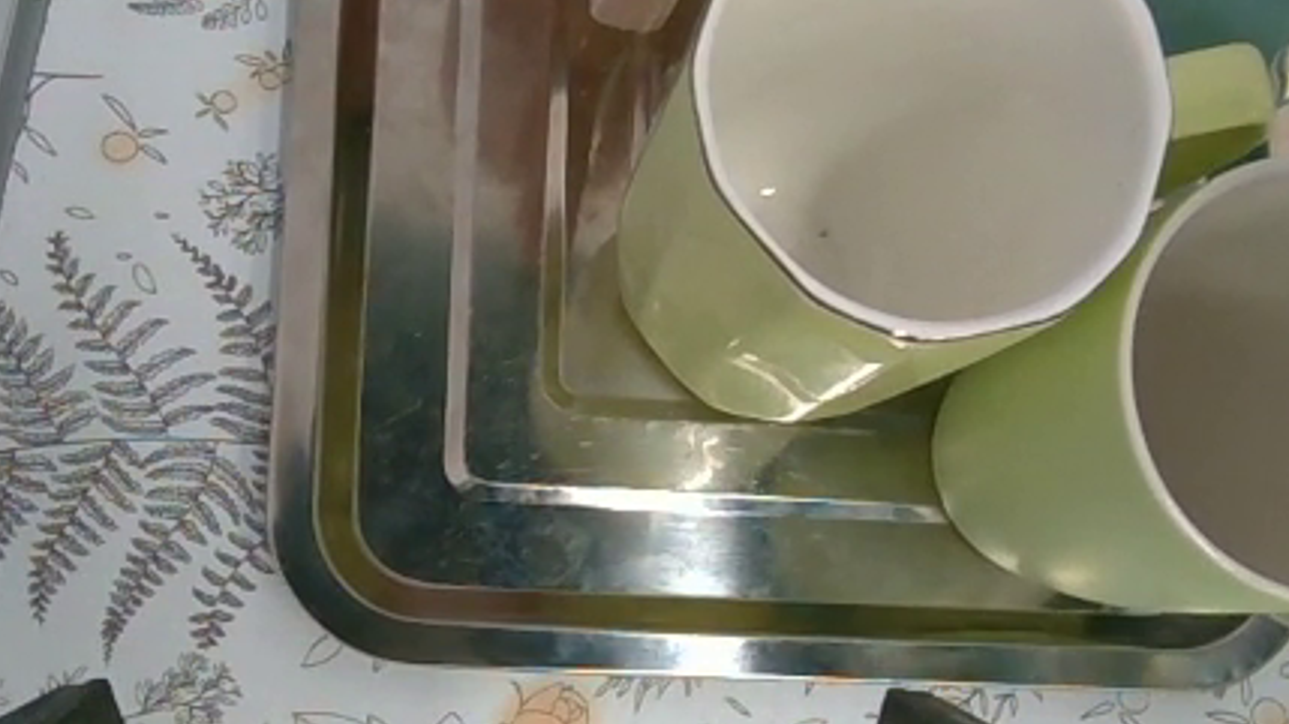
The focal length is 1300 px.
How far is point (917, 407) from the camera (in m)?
0.32
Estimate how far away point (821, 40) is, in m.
0.26
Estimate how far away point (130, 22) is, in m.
0.32
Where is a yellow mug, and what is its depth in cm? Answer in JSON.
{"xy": [914, 94], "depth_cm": 26.9}
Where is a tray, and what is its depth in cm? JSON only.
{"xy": [434, 575], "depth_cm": 30.8}
